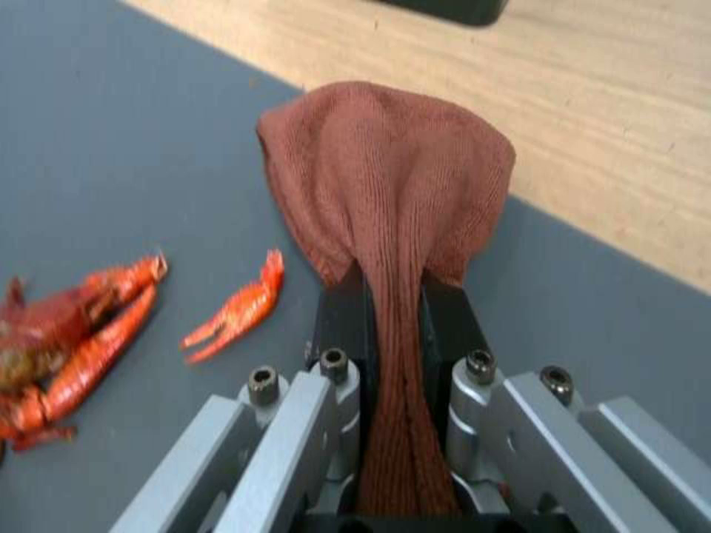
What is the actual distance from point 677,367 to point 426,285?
0.115m

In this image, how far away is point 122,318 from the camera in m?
0.161

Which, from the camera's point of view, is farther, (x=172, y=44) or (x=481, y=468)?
(x=172, y=44)

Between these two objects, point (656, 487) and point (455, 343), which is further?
point (455, 343)

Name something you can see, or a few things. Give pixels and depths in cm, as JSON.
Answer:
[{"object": "rust-red towel", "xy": [385, 184], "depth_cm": 12.9}]

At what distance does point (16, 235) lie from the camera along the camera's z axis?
19.9 cm

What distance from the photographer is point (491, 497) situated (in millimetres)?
86

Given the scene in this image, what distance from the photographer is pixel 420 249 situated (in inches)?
4.80

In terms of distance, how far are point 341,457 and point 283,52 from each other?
0.257 meters

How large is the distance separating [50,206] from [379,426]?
0.223m

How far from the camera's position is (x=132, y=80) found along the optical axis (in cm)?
27.2

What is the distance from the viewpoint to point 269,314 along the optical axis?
0.167m

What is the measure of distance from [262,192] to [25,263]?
125 mm

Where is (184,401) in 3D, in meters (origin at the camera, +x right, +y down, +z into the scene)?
(-0.071, 0.041, 0.148)

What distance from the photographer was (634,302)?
16.2 cm

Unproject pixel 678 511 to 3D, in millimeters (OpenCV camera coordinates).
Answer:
(53, 30, 60)

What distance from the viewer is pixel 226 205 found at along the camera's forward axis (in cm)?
20.2

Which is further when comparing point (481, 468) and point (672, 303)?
point (672, 303)
